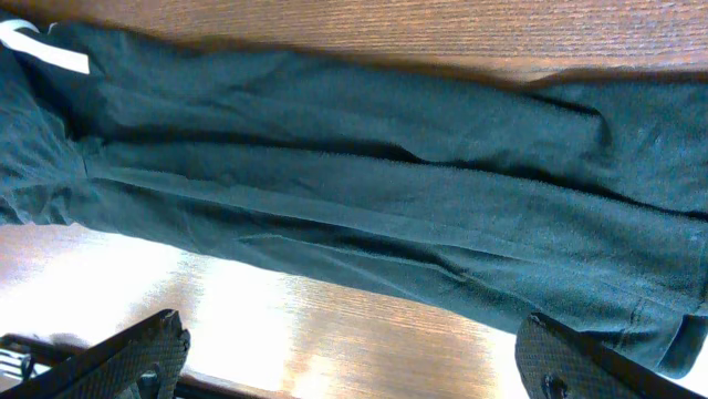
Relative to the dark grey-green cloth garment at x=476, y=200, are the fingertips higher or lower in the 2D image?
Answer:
lower
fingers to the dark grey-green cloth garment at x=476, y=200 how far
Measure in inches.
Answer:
6.3 in
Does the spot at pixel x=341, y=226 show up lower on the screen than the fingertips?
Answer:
no
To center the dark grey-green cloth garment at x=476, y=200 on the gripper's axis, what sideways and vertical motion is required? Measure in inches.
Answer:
right: 3.1 in, then down: 1.0 in
